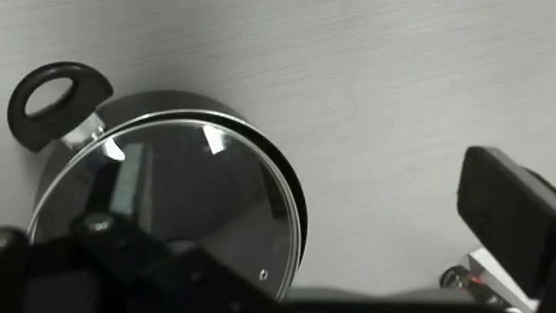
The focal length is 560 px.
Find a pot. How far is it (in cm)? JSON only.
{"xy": [161, 160], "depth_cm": 47.3}
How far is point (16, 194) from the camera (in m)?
0.560
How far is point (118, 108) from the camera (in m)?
0.497
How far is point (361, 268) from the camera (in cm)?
68.1
